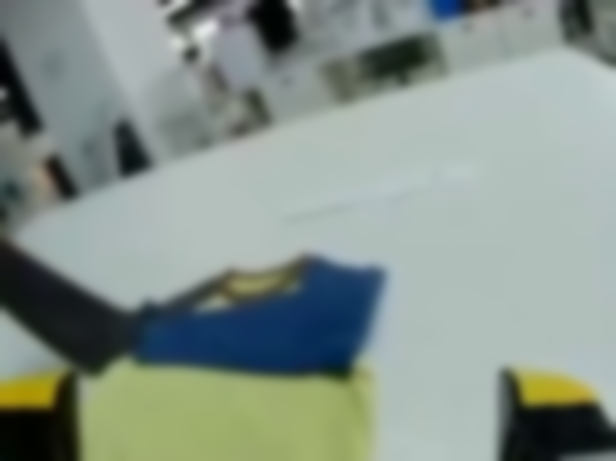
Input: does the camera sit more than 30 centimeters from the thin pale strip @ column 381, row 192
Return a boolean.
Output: true
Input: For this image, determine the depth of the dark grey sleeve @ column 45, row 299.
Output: 47.7 centimeters
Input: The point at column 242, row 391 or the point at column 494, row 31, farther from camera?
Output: the point at column 494, row 31
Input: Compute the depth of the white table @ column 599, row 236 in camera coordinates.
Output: 35.4 centimeters
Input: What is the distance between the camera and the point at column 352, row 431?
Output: 29.9 centimeters
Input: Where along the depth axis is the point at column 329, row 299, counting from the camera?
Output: 45.2 centimeters
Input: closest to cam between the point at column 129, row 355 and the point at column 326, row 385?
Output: the point at column 326, row 385
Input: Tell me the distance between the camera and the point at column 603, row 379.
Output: 23.6 centimeters
